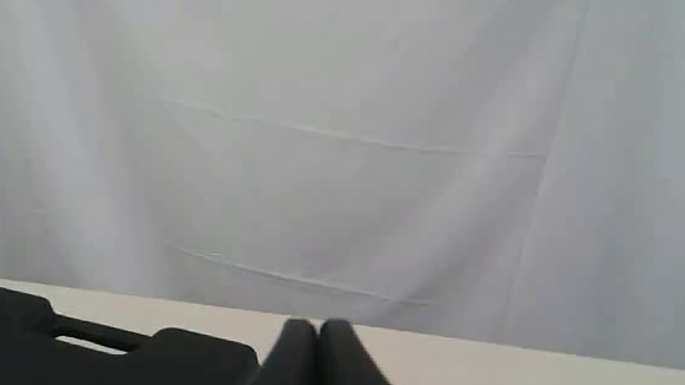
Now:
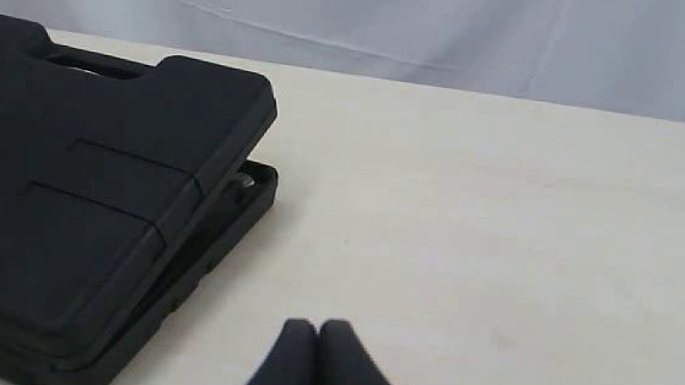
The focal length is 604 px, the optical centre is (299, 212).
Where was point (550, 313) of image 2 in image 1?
out of view
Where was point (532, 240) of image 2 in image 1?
out of view
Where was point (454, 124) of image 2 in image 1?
[433, 375]
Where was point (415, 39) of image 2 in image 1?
[391, 278]
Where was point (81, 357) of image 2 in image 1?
out of view
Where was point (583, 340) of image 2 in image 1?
out of view
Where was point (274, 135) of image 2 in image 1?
out of view
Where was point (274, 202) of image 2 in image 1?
out of view
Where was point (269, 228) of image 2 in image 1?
out of view
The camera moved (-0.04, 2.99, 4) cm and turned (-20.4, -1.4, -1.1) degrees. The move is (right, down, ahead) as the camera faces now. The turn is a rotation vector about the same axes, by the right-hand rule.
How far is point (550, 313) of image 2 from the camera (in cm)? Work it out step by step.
Match in image 1: out of view, so can't triangulate
Depth ~ 38.0 cm
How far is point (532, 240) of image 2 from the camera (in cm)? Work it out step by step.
Match in image 1: out of view, so can't triangulate
Depth ~ 43.9 cm
